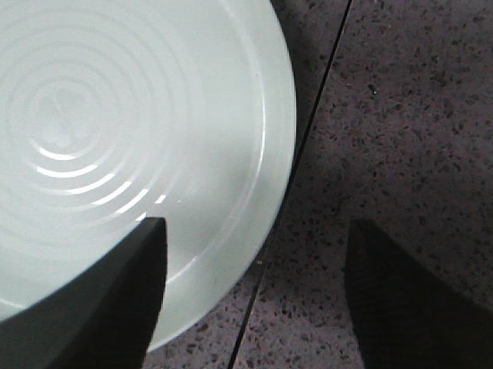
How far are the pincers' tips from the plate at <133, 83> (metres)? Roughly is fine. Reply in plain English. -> The separation between the fingertips and the plate at <133, 83> measures 0.09m.
